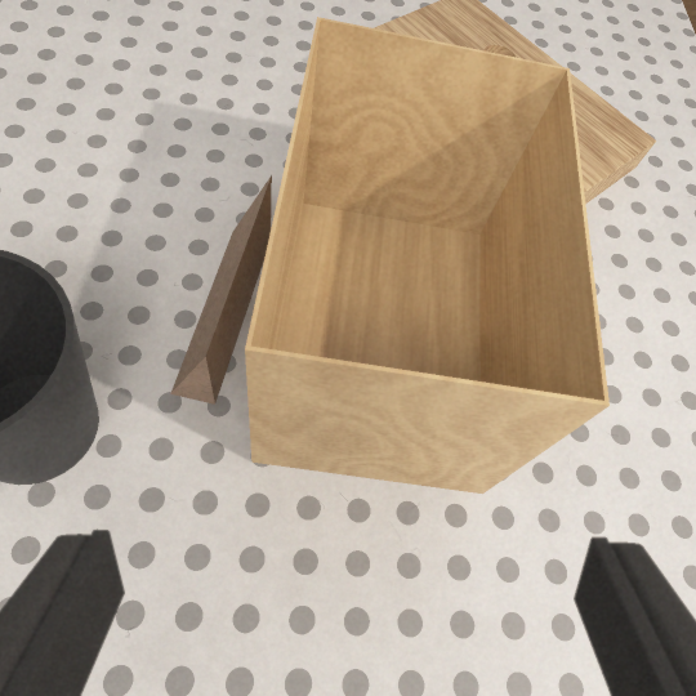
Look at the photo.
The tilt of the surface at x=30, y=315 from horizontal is 82 degrees.
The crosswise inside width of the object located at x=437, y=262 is 12.1 centimetres.
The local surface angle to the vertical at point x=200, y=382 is 0 degrees.
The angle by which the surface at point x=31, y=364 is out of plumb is 8 degrees.
